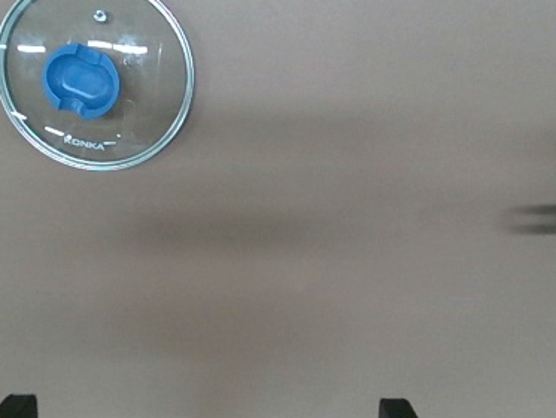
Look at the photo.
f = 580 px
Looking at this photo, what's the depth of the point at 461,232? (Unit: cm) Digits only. 57.9
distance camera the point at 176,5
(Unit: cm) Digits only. 48.4
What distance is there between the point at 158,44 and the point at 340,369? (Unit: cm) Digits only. 38.1
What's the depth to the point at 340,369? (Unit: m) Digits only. 0.626
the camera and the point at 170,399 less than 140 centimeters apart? Yes
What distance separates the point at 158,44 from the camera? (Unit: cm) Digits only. 49.2
